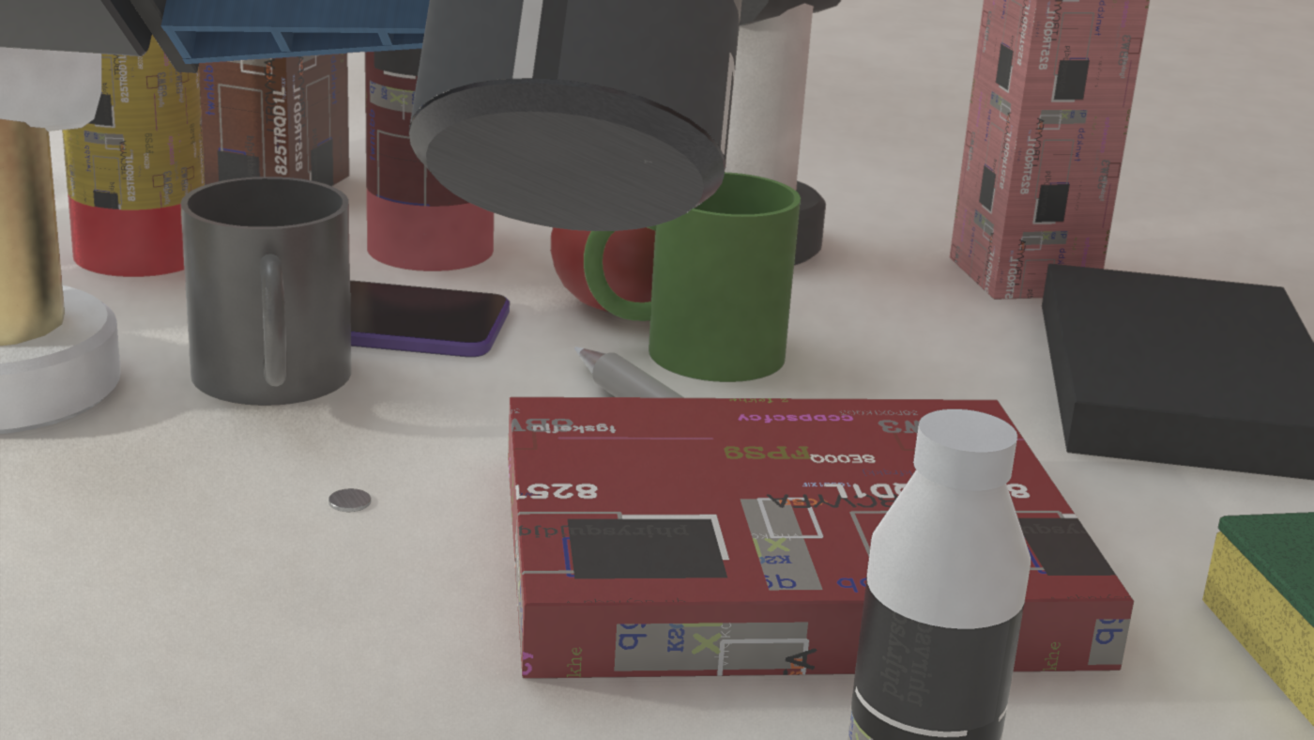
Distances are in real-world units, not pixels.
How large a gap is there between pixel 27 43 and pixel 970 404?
1.625ft

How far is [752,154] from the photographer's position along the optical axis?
103.5 cm

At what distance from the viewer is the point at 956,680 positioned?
0.538m

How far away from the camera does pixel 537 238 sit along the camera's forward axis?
1076 mm

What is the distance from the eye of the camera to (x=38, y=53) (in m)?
0.747

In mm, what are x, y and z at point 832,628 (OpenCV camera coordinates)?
(65, 96, 640)

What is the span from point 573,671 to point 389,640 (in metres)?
0.073

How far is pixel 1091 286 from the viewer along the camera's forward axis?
3.185 ft

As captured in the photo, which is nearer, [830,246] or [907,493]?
[907,493]

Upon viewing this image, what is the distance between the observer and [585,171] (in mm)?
356

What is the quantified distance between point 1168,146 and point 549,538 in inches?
33.45

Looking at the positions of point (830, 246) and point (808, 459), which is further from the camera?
point (830, 246)

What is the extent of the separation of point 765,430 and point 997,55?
35.0 centimetres

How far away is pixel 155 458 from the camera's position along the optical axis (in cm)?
77.8

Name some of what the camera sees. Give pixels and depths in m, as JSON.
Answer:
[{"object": "mug", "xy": [716, 283], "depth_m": 0.869}]

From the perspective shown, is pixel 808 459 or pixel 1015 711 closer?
pixel 1015 711

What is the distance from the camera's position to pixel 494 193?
37.2 cm

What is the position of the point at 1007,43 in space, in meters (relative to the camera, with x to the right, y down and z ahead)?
(0.201, -0.187, 0.989)
